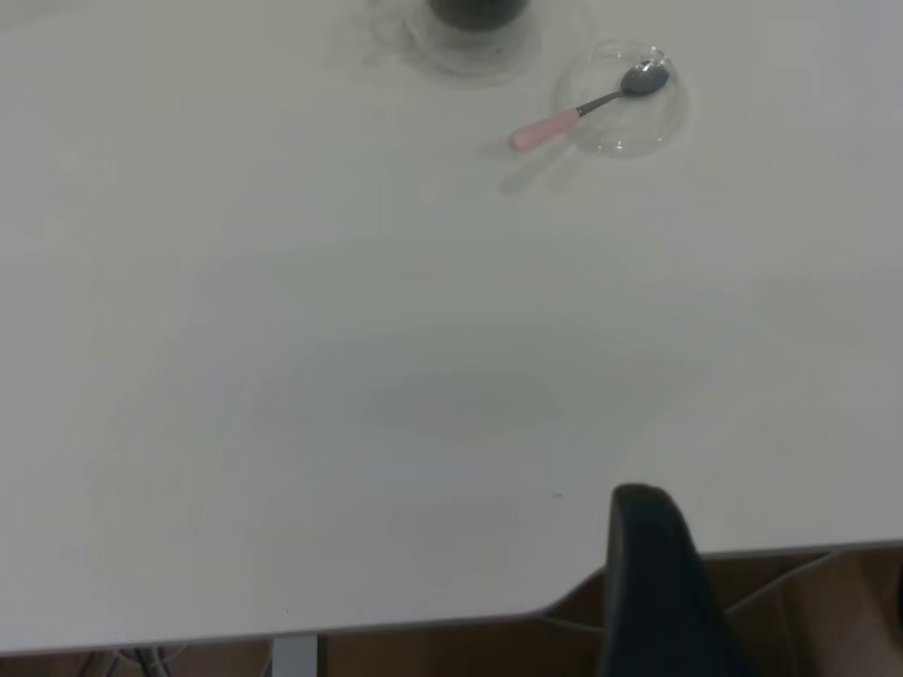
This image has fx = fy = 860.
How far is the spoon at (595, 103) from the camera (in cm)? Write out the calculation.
True size ≈ 12.0 cm
Opposite edges: (510, 146), (664, 69)
Size in pixels = √((664 − 510)² + (146 − 69)²) = 172 px
Depth = focal length × true size / size in pixels = 860 × 12.0 / 172 = 60.0 cm
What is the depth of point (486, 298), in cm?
52.6
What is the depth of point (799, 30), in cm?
61.1
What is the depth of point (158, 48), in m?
0.62
